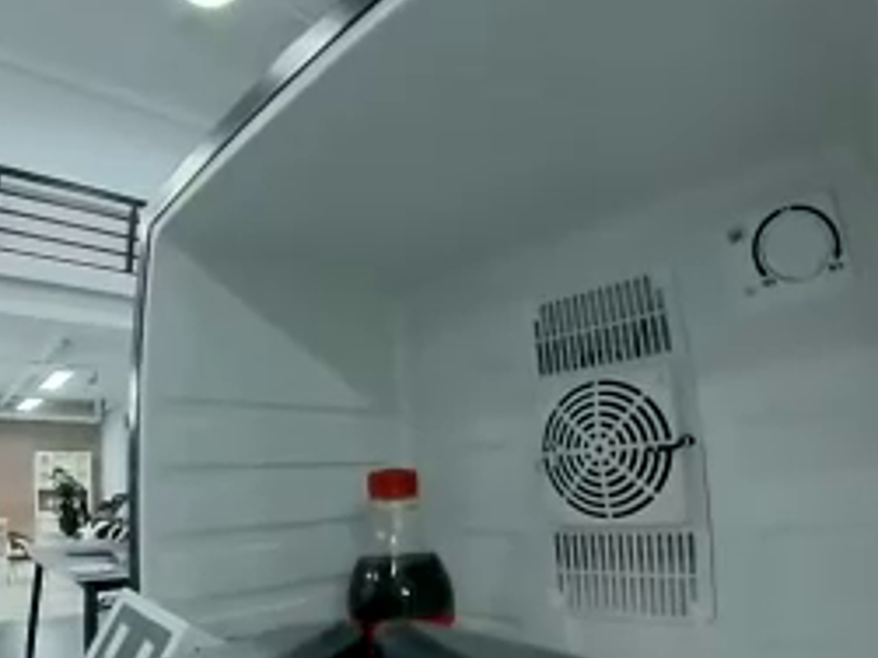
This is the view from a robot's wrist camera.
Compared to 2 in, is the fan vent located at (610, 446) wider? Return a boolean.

True

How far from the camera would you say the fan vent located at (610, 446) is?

It's about 305 mm away.

